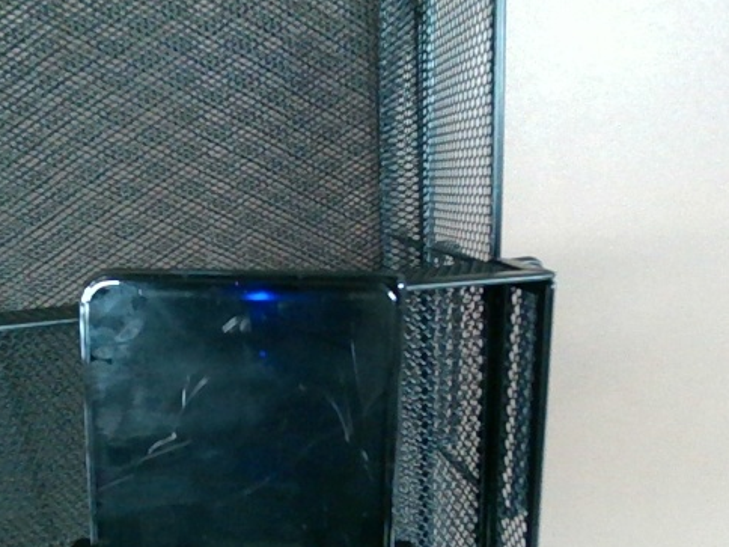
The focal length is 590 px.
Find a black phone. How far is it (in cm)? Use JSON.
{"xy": [241, 391], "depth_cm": 13.8}
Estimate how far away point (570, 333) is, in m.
0.332
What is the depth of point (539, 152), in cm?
30.1
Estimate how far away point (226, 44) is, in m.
0.264
